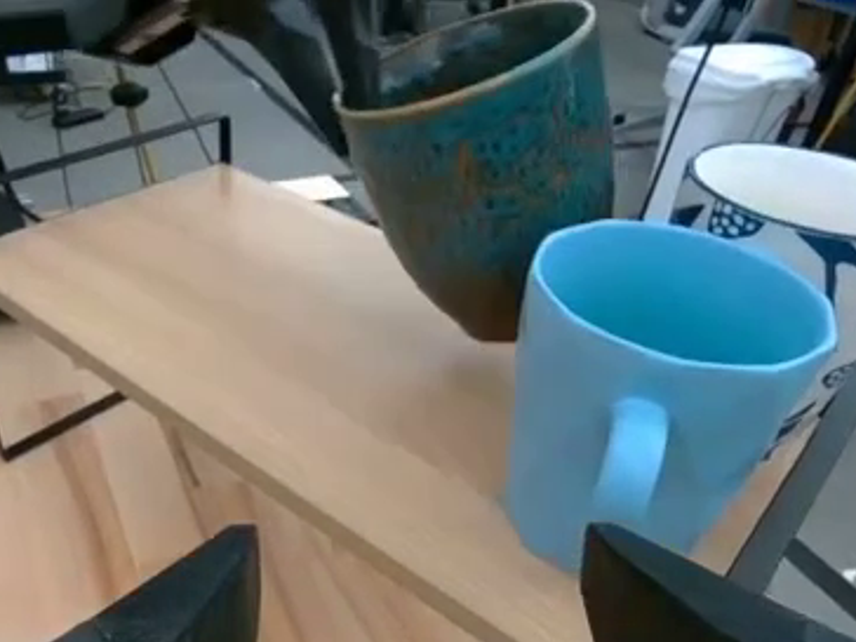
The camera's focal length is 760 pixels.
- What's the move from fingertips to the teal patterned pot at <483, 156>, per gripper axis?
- 3.2 centimetres right / 4.9 centimetres up / 17.9 centimetres forward
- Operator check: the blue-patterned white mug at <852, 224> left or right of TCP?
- right
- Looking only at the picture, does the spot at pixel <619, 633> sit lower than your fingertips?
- yes
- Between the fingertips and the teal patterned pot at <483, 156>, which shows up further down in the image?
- the fingertips
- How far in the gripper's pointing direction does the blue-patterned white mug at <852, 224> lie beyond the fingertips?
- about 15.3 centimetres
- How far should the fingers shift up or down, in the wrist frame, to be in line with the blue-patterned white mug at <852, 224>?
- 3.0 centimetres up
